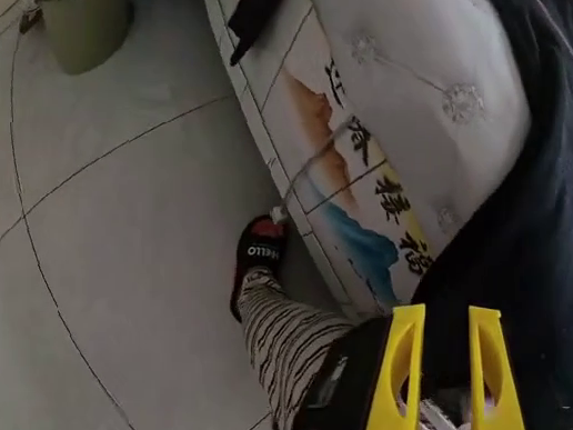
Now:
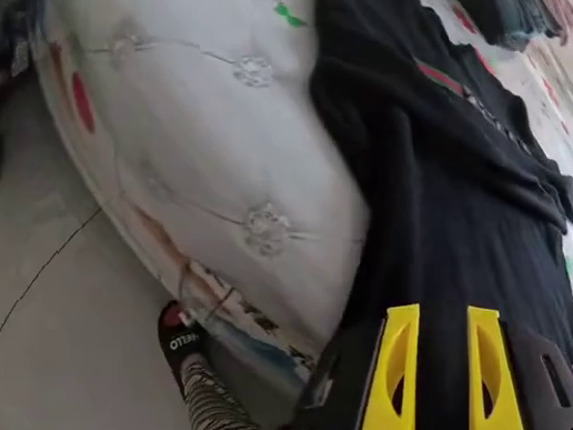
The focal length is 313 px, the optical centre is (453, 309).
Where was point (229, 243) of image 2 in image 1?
[418, 113]
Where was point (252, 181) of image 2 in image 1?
[459, 73]
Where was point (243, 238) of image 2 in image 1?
[436, 111]
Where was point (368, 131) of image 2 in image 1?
[542, 80]
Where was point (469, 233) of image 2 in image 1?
out of view
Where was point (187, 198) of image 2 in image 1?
[392, 66]
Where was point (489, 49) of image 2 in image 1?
out of view
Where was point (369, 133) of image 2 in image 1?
[542, 82]
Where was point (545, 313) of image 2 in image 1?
out of view
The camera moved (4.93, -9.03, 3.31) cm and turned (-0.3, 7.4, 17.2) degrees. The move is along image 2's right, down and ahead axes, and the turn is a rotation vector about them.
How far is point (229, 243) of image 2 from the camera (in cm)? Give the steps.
In image 1: (418, 113)
Lens distortion: too large to triangulate
Depth by eye ≈ 17.1 cm
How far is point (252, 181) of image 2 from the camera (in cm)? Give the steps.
In image 1: (459, 73)
Lens distortion: too large to triangulate
Depth by eye ≈ 15.9 cm
